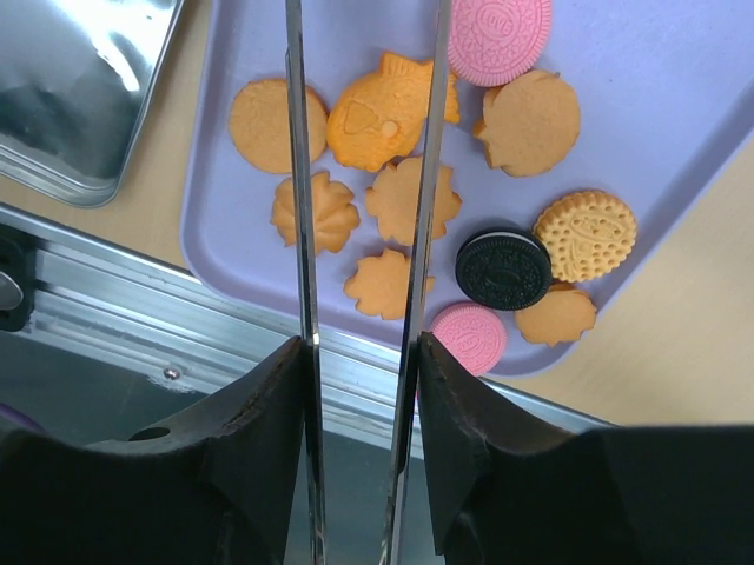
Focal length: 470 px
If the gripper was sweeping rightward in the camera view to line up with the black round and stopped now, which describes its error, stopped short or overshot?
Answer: Stopped short
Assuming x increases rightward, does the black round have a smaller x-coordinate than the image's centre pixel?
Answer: No
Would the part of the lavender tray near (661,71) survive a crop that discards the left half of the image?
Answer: Yes
